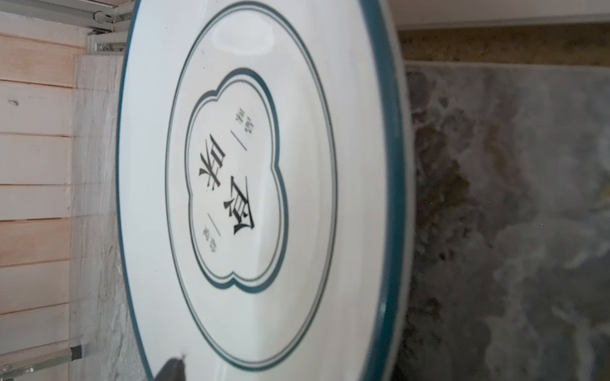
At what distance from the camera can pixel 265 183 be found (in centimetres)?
12.9

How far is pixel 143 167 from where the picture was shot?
0.208 meters

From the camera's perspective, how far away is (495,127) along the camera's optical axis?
7.8 cm

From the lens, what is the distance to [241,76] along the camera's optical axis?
13.5 centimetres

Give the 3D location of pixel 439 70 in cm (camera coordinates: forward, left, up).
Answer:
(8.6, -3.0, 2.6)

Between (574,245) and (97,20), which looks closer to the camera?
(574,245)

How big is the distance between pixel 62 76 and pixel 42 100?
42 millimetres

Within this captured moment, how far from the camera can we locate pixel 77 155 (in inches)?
18.17

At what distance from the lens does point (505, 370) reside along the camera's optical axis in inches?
3.14

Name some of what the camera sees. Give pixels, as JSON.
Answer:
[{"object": "blue-ring plate", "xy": [260, 130]}]

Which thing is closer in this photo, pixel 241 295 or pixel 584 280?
pixel 584 280

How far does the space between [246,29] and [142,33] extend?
0.087 m

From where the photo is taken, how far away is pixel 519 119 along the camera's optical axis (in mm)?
75

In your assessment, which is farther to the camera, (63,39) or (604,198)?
(63,39)

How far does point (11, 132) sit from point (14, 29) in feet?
0.432

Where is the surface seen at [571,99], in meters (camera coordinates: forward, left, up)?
(0.069, -0.047, 0.015)

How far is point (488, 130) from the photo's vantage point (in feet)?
0.260

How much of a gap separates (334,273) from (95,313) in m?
0.397
